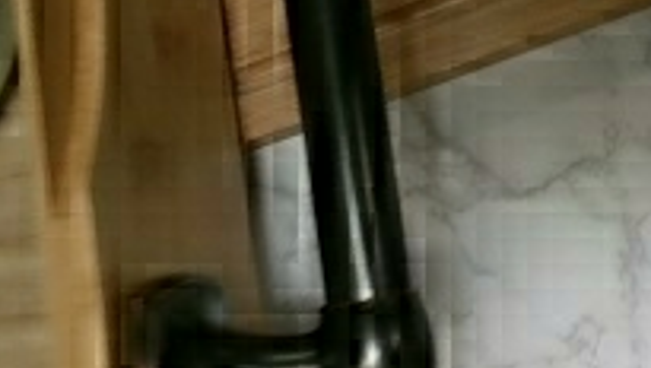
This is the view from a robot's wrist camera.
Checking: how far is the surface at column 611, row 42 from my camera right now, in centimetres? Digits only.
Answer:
30.7
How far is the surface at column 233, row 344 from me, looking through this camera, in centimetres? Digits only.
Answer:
23.8
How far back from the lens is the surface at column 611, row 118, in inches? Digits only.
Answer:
12.1
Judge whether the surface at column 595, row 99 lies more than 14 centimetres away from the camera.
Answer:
Yes
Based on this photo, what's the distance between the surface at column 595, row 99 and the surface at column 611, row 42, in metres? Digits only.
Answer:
0.019
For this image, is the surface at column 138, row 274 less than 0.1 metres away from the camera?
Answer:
No
